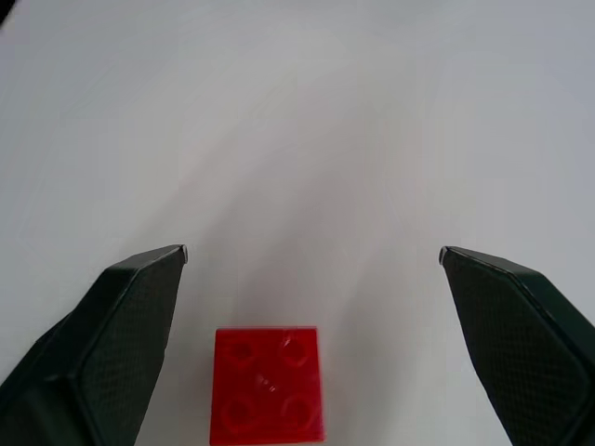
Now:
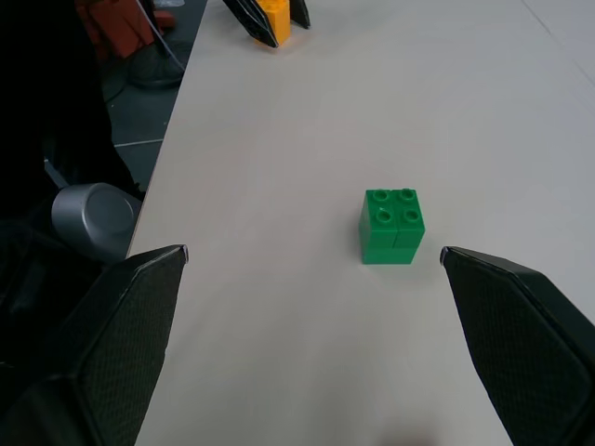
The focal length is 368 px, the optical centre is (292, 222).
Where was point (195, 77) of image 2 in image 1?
out of view
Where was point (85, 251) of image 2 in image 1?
out of view
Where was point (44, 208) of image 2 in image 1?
out of view
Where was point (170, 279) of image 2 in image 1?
on the gripper
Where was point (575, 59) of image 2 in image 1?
out of view
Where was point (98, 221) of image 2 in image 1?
out of view
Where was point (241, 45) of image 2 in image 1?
out of view
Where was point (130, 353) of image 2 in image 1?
on the gripper
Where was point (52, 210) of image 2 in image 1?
out of view
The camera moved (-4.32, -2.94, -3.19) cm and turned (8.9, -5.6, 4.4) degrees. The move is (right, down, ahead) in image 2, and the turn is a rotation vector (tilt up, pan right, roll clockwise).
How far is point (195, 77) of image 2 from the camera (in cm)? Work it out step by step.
Same point in image 1: out of view, so can't triangulate
Estimated depth ≈ 35.7 cm
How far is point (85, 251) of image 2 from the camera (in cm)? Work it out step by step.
Same point in image 1: out of view, so can't triangulate
Estimated depth ≈ 39.5 cm
